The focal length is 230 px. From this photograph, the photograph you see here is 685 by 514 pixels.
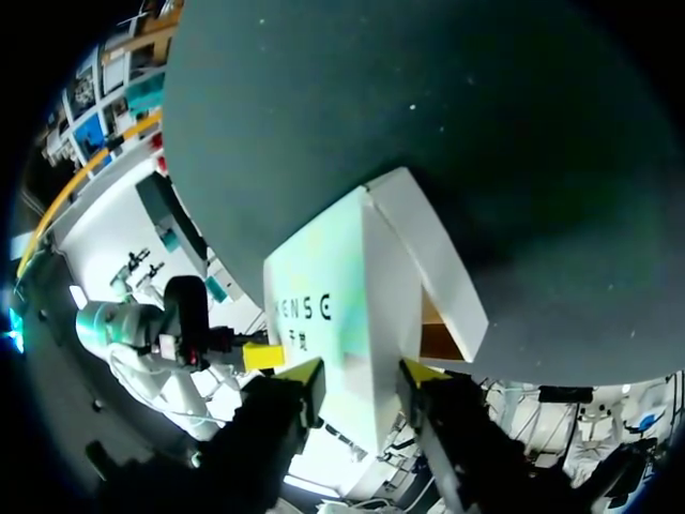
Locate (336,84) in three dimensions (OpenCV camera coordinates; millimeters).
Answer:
(-14, -120, 103)

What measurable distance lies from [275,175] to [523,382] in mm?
350

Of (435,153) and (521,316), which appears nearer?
(435,153)

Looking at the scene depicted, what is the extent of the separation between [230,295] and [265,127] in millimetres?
2814

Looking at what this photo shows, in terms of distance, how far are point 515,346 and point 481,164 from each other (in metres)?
0.158

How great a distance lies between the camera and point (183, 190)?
472 mm

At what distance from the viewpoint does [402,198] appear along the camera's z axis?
108 mm

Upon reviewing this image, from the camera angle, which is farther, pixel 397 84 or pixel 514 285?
pixel 514 285

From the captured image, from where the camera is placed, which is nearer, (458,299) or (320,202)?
(458,299)

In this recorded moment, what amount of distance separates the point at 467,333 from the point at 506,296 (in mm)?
40

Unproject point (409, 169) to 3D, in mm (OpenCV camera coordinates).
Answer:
(31, -63, 123)

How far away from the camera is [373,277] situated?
106 mm

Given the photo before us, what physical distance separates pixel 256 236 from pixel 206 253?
3.346 feet

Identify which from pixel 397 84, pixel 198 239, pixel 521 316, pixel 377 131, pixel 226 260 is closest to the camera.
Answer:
pixel 397 84

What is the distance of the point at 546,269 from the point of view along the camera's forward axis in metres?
0.104

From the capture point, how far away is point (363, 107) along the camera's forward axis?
10.8cm

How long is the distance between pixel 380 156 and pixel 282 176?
113 millimetres

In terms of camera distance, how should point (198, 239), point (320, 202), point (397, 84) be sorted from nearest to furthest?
1. point (397, 84)
2. point (320, 202)
3. point (198, 239)

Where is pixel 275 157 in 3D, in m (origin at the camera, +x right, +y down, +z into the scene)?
(-0.078, -0.111, 0.182)

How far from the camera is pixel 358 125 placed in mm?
119

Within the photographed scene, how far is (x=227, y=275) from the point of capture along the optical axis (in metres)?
2.488

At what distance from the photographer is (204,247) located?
3.475 feet

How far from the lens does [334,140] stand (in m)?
0.137
